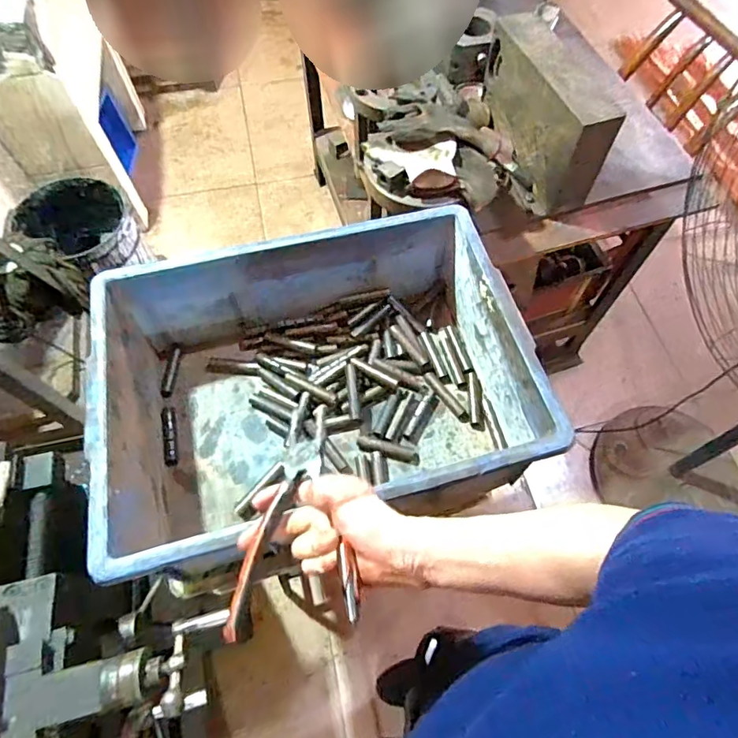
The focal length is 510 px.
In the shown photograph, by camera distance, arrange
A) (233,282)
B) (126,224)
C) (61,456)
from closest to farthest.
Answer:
1. (61,456)
2. (233,282)
3. (126,224)

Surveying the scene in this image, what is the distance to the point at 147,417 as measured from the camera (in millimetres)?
656

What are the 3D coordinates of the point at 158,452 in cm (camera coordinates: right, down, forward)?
(-27.0, 10.6, 69.1)

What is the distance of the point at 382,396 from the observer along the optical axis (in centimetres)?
71.7

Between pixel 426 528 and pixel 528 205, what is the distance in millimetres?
747

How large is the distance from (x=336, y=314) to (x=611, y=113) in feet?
1.779

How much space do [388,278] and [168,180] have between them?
162.5 cm

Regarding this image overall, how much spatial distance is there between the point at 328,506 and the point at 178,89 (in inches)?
93.77

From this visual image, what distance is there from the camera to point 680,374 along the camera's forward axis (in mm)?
1558

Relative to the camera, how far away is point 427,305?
797 mm

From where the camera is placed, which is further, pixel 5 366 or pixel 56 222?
pixel 56 222

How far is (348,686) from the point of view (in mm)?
1268

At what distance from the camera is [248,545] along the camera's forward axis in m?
0.437

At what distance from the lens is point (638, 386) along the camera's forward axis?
1.546m

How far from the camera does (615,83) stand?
104.3 cm

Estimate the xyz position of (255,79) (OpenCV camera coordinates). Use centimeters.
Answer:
(-52.1, -133.7, 232.5)

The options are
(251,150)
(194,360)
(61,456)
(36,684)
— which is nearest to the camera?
(36,684)

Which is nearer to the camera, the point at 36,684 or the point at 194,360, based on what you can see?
the point at 36,684

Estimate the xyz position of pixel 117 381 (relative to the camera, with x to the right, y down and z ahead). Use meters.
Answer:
(-0.280, 0.012, 0.595)

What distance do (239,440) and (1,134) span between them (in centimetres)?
133.3

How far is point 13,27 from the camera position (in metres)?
1.211

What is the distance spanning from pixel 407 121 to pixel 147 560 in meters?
0.709

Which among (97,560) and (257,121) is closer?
(97,560)
